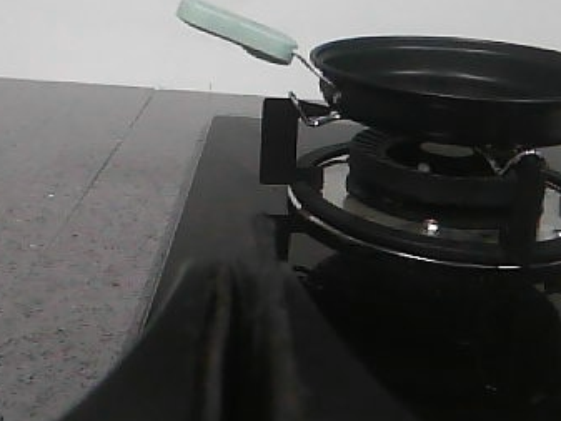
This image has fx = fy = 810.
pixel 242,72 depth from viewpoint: 73.5 centimeters
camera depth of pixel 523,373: 32.4 centimeters
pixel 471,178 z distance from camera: 41.9 centimeters
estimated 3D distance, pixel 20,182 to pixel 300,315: 41.7 centimeters
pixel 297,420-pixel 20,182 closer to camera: pixel 297,420
